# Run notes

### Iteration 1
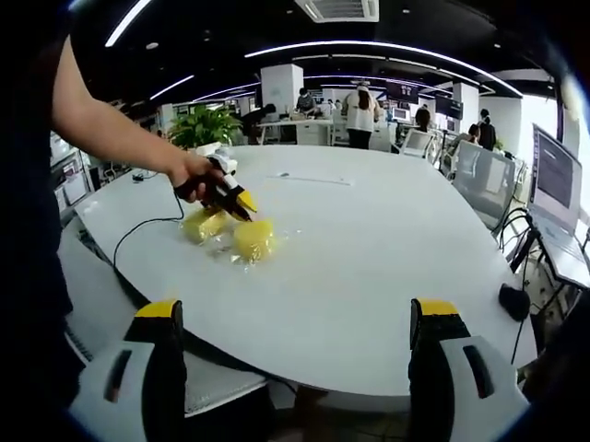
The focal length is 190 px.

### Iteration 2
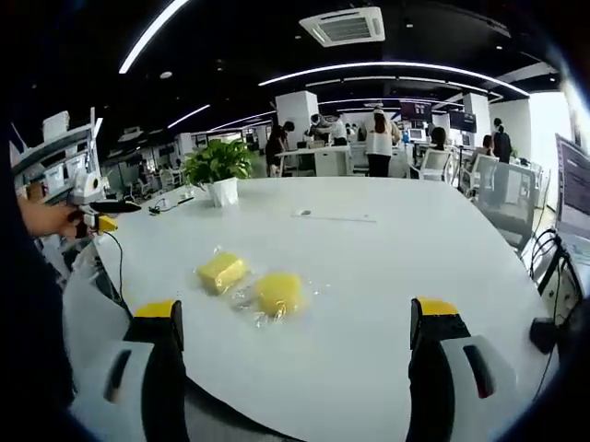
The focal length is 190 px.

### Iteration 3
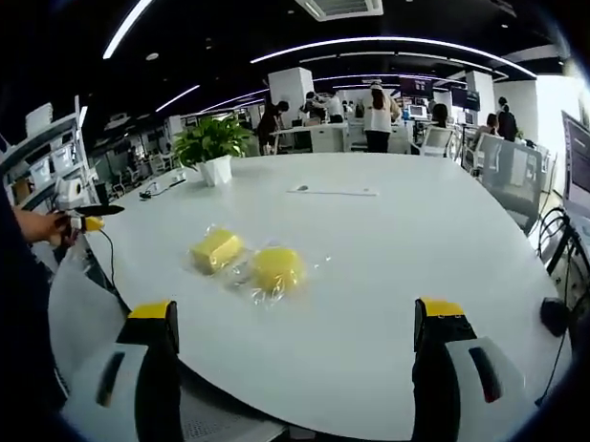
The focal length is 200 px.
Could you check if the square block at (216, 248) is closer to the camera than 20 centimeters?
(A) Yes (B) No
(B)

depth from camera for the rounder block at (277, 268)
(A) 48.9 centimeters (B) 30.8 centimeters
(B)

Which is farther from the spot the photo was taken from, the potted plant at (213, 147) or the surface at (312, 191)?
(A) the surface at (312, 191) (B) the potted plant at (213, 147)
(B)

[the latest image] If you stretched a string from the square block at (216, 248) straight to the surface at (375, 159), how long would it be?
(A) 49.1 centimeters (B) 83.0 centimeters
(B)

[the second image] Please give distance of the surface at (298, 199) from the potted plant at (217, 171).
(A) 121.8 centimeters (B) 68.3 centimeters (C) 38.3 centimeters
(C)

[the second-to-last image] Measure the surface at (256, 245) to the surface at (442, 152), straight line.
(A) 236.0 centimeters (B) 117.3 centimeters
(A)

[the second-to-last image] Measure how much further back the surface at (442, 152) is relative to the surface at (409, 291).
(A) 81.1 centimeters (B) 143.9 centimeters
(B)

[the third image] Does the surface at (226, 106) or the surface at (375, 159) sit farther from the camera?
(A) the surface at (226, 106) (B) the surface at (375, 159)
(A)

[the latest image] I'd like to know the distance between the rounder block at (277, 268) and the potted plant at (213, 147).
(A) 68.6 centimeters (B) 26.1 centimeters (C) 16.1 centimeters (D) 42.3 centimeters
(A)

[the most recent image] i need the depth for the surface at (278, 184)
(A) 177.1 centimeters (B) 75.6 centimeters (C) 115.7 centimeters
(B)

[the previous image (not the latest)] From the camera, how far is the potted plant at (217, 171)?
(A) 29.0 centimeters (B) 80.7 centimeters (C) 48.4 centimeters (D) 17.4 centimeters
(B)

